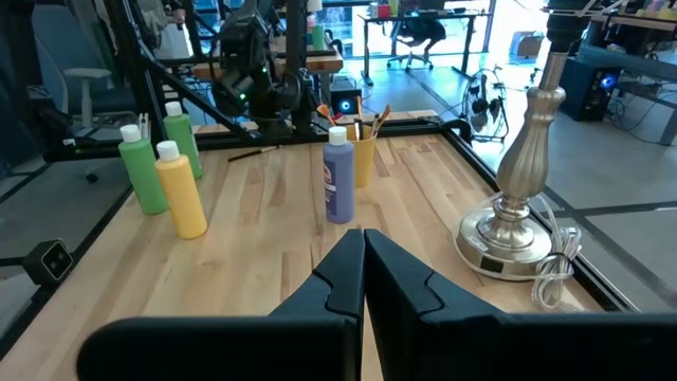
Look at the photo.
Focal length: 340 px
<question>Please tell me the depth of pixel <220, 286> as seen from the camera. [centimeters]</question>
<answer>48.0</answer>
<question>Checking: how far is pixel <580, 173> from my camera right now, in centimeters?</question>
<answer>232.6</answer>
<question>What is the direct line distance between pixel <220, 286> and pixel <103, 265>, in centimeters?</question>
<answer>20.2</answer>
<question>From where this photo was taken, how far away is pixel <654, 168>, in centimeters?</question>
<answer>234.6</answer>
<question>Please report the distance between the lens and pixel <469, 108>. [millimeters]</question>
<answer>2575</answer>
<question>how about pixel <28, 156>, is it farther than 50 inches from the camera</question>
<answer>yes</answer>
